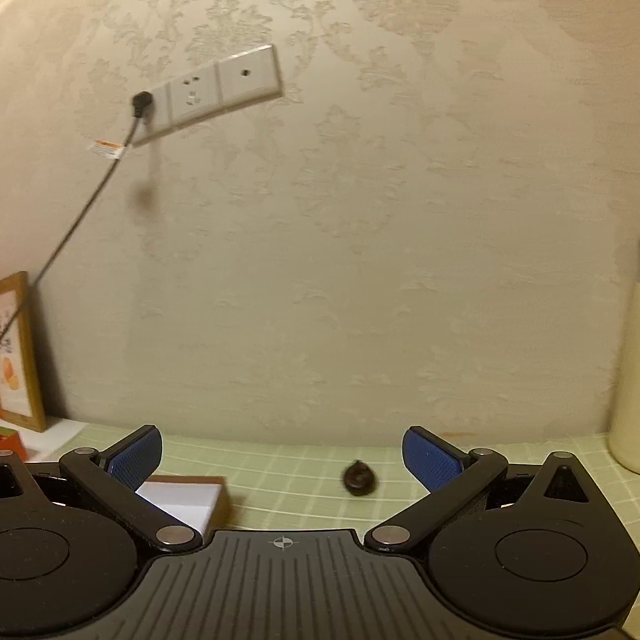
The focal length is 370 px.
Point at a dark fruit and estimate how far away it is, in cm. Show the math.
Pixel: (360, 478)
Edge pixels: (347, 492), (371, 468)
Apparent span = sqrt((371 - 347)^2 + (492 - 468)^2) = 34 px
Physical span ≈ 3.7 cm
Depth = focal length * physical span / apparent span = 370 * 3.7 / 34 = 40.3 cm
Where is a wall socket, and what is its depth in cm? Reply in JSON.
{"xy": [210, 94], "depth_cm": 43.8}
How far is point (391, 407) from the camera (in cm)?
47.8
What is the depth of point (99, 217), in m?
0.563
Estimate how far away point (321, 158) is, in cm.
42.4
